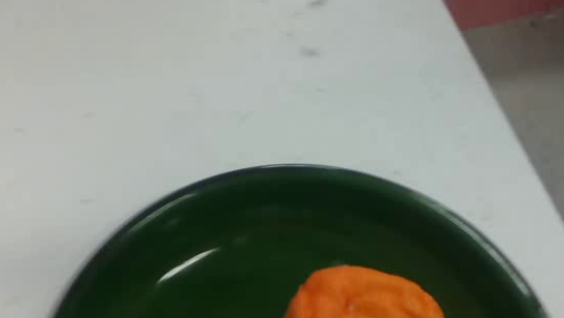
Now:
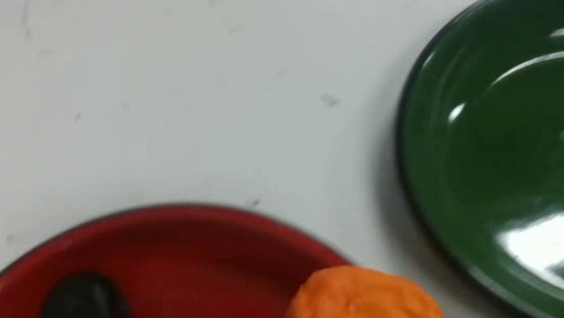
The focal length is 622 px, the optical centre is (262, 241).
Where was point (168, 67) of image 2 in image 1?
out of view
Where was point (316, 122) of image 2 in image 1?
out of view
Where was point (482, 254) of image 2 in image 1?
out of view
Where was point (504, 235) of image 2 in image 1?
out of view
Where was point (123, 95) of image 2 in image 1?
out of view
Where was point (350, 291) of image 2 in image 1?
moved
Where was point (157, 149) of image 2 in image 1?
out of view
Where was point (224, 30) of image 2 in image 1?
out of view
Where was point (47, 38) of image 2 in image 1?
out of view
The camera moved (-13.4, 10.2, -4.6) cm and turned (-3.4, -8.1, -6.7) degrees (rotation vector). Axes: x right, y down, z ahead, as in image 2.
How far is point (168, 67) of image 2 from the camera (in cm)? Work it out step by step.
Match in image 1: out of view, so can't triangulate
Estimated depth ~ 39.4 cm
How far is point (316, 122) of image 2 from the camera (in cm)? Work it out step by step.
Match in image 1: out of view, so can't triangulate
Estimated depth ~ 36.4 cm
